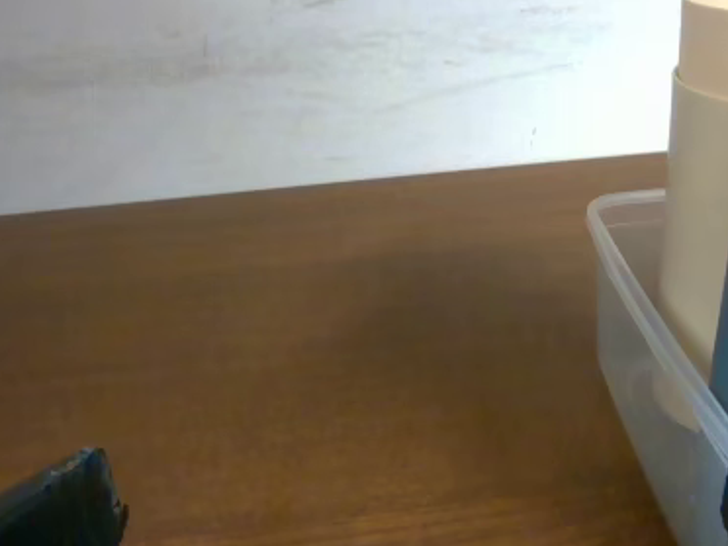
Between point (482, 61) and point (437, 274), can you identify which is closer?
point (437, 274)

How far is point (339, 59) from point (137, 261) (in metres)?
0.247

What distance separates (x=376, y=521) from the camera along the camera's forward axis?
0.294 meters

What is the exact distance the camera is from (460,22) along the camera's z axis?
0.553 metres

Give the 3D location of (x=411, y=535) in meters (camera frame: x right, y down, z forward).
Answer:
(0.022, 0.117, 0.285)

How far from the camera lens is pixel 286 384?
38.5 centimetres

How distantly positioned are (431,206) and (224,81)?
0.222 meters

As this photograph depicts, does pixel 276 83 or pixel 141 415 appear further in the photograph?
pixel 276 83

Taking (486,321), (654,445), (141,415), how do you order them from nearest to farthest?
(654,445) < (141,415) < (486,321)

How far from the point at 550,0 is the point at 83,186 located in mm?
477

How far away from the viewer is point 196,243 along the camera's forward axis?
0.557 meters

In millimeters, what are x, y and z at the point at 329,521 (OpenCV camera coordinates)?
(-15, 114, 298)

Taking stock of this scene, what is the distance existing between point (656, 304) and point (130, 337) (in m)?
0.338

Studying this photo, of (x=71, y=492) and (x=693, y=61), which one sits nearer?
(x=71, y=492)

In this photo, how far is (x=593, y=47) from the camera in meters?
0.559

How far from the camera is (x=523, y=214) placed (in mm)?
527

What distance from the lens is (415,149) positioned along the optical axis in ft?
2.023

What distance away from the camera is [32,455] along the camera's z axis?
1.200ft

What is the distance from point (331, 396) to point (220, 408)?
2.52 inches

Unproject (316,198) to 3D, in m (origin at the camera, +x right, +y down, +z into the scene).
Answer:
(-0.044, -0.070, 0.606)

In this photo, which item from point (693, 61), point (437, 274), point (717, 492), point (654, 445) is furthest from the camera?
point (437, 274)

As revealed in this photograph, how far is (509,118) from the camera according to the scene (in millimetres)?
597

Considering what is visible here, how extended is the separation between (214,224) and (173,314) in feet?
0.458
